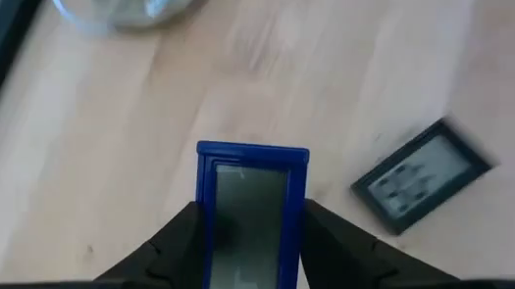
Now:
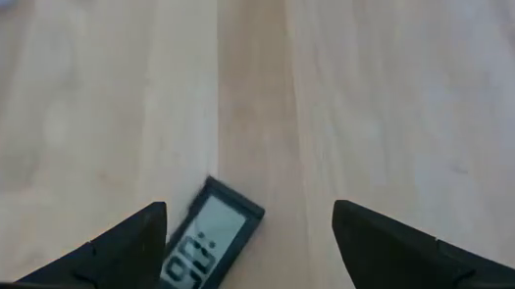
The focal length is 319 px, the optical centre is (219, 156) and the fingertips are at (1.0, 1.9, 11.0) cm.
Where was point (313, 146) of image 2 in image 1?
out of view
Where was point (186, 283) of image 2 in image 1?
[393, 202]
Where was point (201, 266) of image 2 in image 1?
[412, 193]
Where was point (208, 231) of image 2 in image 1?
[427, 165]
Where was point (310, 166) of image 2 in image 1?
out of view
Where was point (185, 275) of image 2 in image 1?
[395, 195]
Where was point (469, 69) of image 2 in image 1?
out of view
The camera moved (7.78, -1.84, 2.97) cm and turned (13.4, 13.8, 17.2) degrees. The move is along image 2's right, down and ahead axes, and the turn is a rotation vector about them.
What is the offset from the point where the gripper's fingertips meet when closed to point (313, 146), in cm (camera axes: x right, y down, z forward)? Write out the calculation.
Same point in image 1: out of view, so can't triangulate
Estimated depth ~ 18.5 cm
Right of the camera = (x - centre x) * depth / focal length = (313 - 219) * 18.5 / 319 = 5.5 cm
Down from the camera = (y - centre y) * depth / focal length = (146 - 156) * 18.5 / 319 = -0.6 cm
From the fingertips = (right, down, depth) - fingertips = (5.5, -0.6, 18.5) - (1.0, 1.9, 11.0) = (4.5, -2.5, 7.5) cm
Would the fingertips close on that exact spot? no
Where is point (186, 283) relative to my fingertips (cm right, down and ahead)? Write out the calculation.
Same point in image 1: (393, 202)
Lens distortion: small
Corrected for the turn = (393, 202) rotated by (-13.4, -13.8, -17.2) degrees = (325, 232)
Disparity in x = 325 - 186 = 139 px
Pixels from centre = 325 - 219 = 106 px
Depth = (focal length * move right - pixels from centre * move ahead) / disparity = (319 * 7.78 - 106 * 2.97) / 139 = (2481.82 - 314.82) / 139 = 2167 / 139 = 15.6 cm
Right of the camera = (x - centre x) * depth / focal length = (186 - 219) * 15.6 / 319 = -1.6 cm
Down from the camera = (y - centre y) * depth / focal length = (283 - 156) * 15.6 / 319 = 6.2 cm
From the fingertips = (right, down, depth) - fingertips = (-1.6, 6.2, 15.6) - (1.0, 1.9, 11.0) = (-2.6, 4.3, 4.6) cm
Would the fingertips close on that exact spot? no
